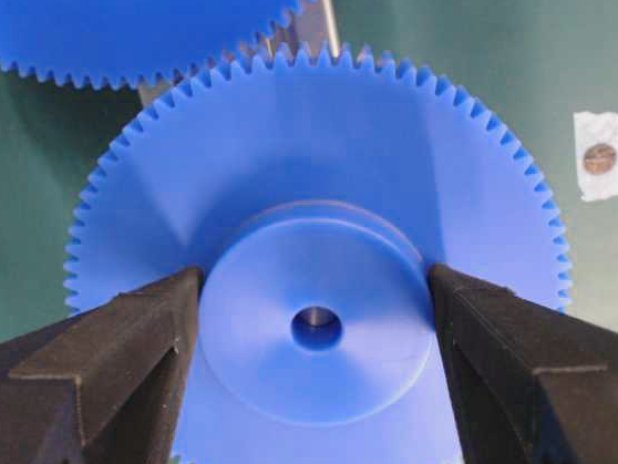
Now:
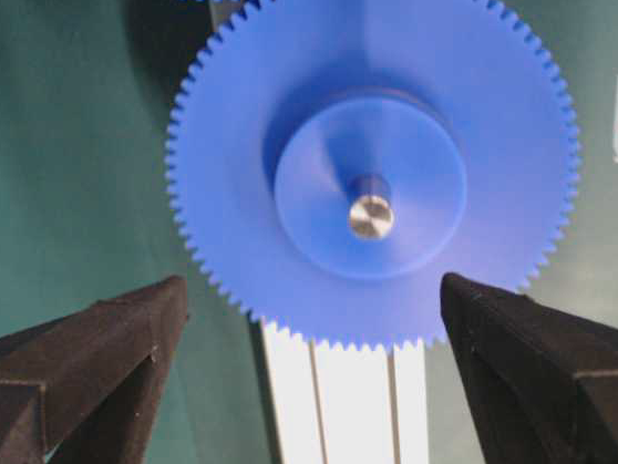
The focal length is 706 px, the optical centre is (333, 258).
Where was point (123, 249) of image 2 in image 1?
hidden
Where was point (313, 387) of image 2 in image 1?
hidden
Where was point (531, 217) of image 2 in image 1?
hidden
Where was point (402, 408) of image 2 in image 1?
out of view
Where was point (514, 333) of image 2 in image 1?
on the gripper
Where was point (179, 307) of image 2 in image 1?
on the gripper
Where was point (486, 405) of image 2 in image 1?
on the gripper
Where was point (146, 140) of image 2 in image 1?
hidden
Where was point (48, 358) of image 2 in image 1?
on the gripper
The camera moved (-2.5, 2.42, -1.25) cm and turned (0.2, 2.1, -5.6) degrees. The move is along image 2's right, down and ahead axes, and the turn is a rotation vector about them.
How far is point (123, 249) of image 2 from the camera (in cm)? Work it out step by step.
In image 1: hidden, so can't triangulate
Depth by eye ≈ 27.9 cm
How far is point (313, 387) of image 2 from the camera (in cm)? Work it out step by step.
In image 1: hidden, so can't triangulate
Depth by eye ≈ 27.5 cm
